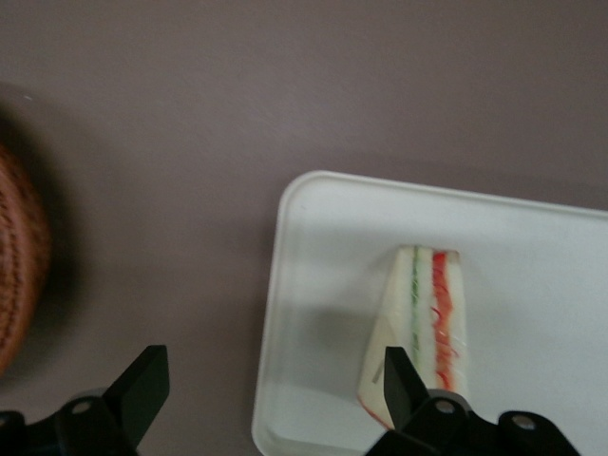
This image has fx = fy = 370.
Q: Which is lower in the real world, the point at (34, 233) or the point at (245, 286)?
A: the point at (245, 286)
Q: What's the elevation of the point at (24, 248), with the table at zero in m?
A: 0.060 metres
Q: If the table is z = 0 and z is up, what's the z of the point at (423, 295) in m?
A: 0.039 metres
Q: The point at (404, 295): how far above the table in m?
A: 0.036 metres
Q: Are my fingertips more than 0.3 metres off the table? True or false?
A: false
